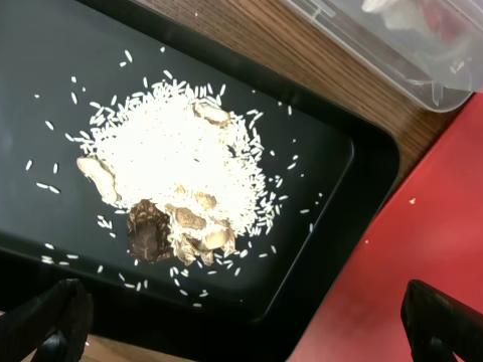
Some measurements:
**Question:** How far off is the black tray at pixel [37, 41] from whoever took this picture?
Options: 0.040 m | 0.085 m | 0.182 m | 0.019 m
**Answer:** 0.182 m

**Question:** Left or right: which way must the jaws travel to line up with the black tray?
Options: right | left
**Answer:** left

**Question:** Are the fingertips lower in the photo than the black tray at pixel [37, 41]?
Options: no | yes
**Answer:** yes

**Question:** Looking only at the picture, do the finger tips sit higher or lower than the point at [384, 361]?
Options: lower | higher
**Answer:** higher

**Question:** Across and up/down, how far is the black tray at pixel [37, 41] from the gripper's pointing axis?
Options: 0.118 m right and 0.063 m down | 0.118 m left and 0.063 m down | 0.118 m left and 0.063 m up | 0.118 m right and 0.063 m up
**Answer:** 0.118 m left and 0.063 m up

